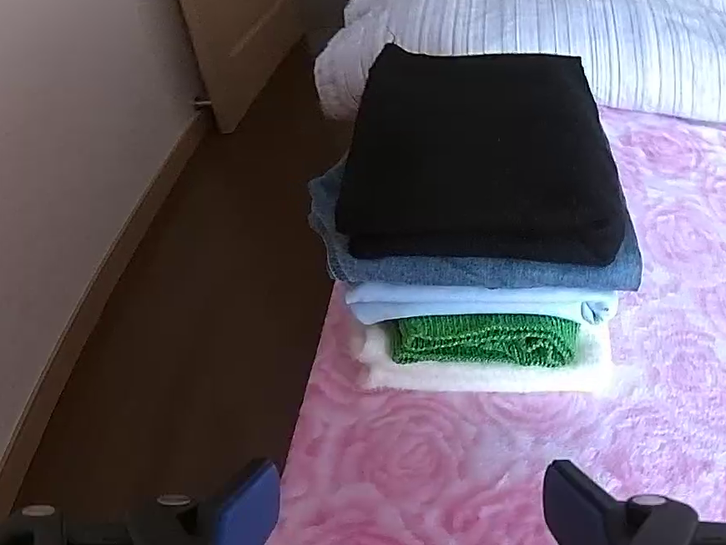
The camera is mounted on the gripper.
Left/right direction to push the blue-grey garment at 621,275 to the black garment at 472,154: left.
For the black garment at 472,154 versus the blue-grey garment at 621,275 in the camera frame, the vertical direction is up.
